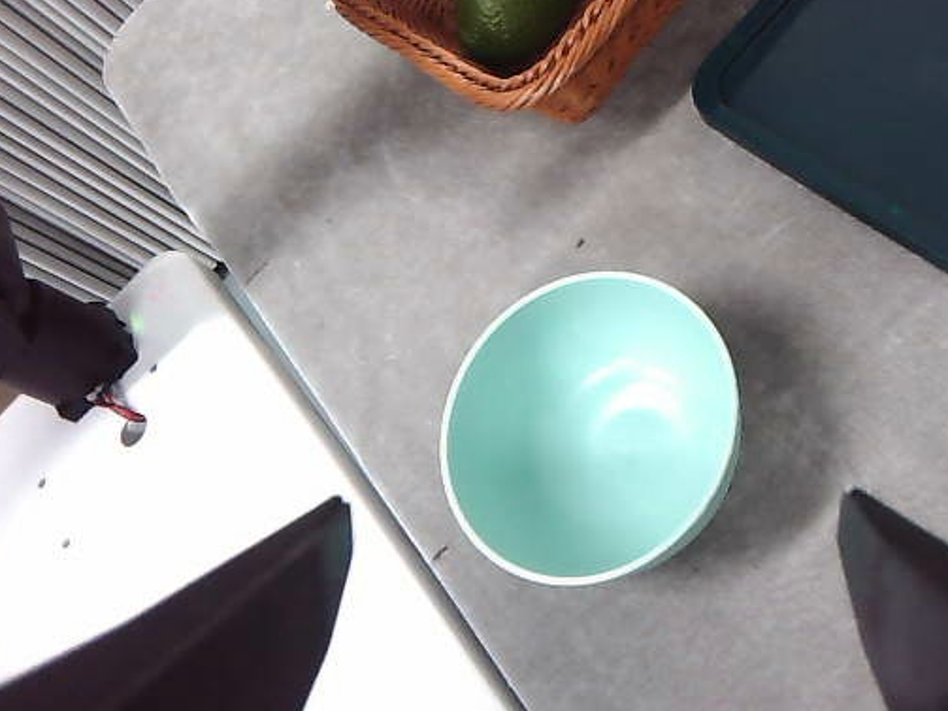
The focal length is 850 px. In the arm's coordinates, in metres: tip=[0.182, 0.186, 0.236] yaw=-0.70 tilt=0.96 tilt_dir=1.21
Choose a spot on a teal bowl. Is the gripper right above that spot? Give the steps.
Teal bowl: pixel (590, 421)
Spot straight below the gripper: (858, 681)
Error right in the image ≈ -0.096 m
Error up in the image ≈ 0.106 m
Image right, in the arm's axes = (cos(yaw), sin(yaw)) = (cos(-0.70), sin(-0.70)) = (0.765, -0.644)
Image up, in the arm's axes = (-sin(yaw), cos(yaw)) = (0.644, 0.765)
Move = error right * image right + error up * image up = -0.096 * (0.765, -0.644) + 0.106 * (0.644, 0.765) = (-0.005, 0.143) m
Goal = tip + move = (0.182, 0.186) + (-0.005, 0.143) = (0.177, 0.329) m
Length of the move = sqrt((-0.005)^2 + 0.143^2) = 0.143 m
Lined up (within 0.02 m)? 0.143 >= 0.02, so no
